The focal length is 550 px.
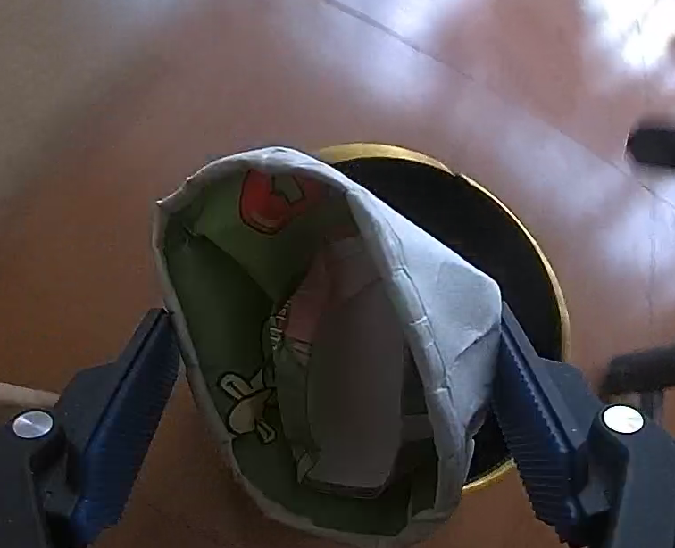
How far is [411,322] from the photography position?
0.087m

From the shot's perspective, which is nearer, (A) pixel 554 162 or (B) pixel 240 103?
(B) pixel 240 103

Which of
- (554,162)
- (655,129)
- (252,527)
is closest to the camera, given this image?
(655,129)

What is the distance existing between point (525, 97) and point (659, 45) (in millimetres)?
755

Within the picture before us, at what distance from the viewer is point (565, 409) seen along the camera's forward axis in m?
0.082

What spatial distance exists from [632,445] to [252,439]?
0.258ft

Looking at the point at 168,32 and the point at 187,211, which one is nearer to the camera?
the point at 187,211

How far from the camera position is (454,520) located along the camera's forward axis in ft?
1.773

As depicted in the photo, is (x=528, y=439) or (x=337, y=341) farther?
(x=337, y=341)

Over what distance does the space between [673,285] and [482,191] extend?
2.064 ft

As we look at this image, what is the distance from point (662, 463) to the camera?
6.6 centimetres

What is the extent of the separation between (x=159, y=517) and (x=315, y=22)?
2.445 ft

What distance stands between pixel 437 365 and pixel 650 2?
6.209 ft

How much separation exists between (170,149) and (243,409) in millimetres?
576

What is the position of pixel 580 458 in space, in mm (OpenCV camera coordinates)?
(36, 29, 73)

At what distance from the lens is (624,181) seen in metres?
0.895

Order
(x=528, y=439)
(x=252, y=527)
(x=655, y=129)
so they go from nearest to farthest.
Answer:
(x=528, y=439), (x=655, y=129), (x=252, y=527)

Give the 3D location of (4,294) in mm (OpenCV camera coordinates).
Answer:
(-344, 35, 495)

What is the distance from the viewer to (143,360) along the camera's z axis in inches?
3.74

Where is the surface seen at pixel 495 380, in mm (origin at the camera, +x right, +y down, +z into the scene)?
(31, 22, 104)

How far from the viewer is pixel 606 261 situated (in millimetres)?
783

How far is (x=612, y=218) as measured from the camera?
0.837 m

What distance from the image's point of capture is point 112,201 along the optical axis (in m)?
0.580
